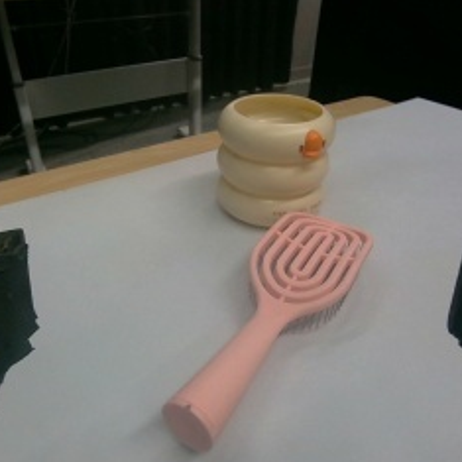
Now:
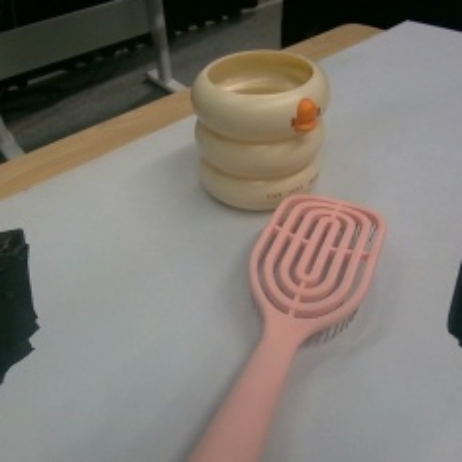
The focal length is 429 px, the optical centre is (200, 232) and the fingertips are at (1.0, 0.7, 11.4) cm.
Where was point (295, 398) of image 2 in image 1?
[277, 371]
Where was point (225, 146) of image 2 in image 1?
[241, 165]
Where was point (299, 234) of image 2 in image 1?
[297, 240]
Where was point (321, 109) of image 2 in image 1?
[326, 142]
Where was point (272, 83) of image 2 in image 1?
[287, 120]
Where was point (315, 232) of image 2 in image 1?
[311, 241]
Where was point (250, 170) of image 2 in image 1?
[261, 188]
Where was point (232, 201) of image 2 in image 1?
[243, 216]
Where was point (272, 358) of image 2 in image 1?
[259, 332]
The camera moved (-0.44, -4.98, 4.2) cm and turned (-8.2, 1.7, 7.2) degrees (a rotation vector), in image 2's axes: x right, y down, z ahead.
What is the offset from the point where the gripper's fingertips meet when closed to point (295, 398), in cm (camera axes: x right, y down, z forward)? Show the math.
Same point in image 1: (277, 371)
Lens distortion: small
Without the rotation = (277, 371) rotated by (8.2, -1.7, -7.2) degrees = (274, 296)
Shift in y = 296 - 398 = -102 px
Pixels from centre = 296 - 232 = 64 px
Depth = (focal length * move down - pixels from centre * move ahead) / shift = (429 * (-4.98) - 64 * 4.2) / (-102) = (-2136.42 - 268.8) / (-102) = -2405.22 / (-102) = 23.6 cm
Right of the camera = (x - centre x) * depth / focal length = (295 - 200) * 23.6 / 429 = 5.2 cm
Down from the camera = (y - centre y) * depth / focal length = (398 - 232) * 23.6 / 429 = 9.1 cm
Offset = (right, down, depth) - fingertips = (5.2, 9.1, 23.6) - (1.0, 0.7, 11.4) = (4.2, 8.4, 12.2) cm
Between the fingers? no
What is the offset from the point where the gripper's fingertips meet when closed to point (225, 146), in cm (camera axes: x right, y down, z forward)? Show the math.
Same point in image 1: (241, 165)
Lens distortion: small
Without the rotation = (241, 165) rotated by (8.2, -1.7, -7.2) degrees = (216, 97)
Shift in y = 97 - 146 = -49 px
Pixels from centre = 97 - 232 = -135 px
Depth = (focal length * move down - pixels from centre * move ahead) / shift = (429 * (-4.98) - (-135) * 4.2) / (-49) = (-2136.42 - (-567)) / (-49) = -1569.42 / (-49) = 32.0 cm
Right of the camera = (x - centre x) * depth / focal length = (225 - 200) * 32.0 / 429 = 1.9 cm
Down from the camera = (y - centre y) * depth / focal length = (146 - 232) * 32.0 / 429 = -6.4 cm
Offset = (right, down, depth) - fingertips = (1.9, -6.4, 32.0) - (1.0, 0.7, 11.4) = (0.9, -7.1, 20.6) cm
Between the fingers? no
